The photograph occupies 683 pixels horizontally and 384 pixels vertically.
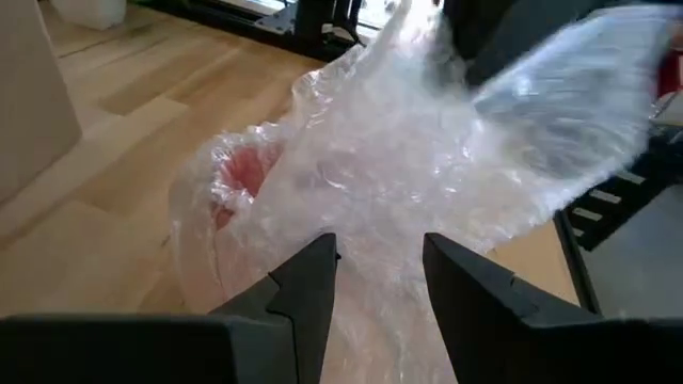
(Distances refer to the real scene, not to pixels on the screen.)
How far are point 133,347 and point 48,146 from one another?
32.2 centimetres

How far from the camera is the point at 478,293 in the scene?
0.073 meters

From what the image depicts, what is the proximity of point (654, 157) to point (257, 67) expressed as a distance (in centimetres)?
59.9

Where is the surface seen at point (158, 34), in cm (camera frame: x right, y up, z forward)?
(-28.5, 24.7, 52.4)

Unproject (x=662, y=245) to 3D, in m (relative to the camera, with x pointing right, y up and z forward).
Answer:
(1.501, -0.236, 1.615)

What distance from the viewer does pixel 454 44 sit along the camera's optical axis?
0.110 metres

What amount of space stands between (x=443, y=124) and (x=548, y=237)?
0.290m

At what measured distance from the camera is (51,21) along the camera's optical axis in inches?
18.72

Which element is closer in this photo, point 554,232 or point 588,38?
point 588,38

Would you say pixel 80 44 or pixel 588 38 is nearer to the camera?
pixel 588 38

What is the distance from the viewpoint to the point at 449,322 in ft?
0.292

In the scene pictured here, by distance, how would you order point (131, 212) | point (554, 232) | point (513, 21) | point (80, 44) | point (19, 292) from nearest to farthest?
point (513, 21) < point (19, 292) < point (131, 212) < point (554, 232) < point (80, 44)

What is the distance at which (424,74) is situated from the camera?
11.4 cm

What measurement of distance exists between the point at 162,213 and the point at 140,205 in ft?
0.066

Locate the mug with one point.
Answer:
(240, 175)

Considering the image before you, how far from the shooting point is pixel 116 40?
1.579 ft

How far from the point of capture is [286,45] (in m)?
0.566

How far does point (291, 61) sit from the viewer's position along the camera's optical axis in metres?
0.553
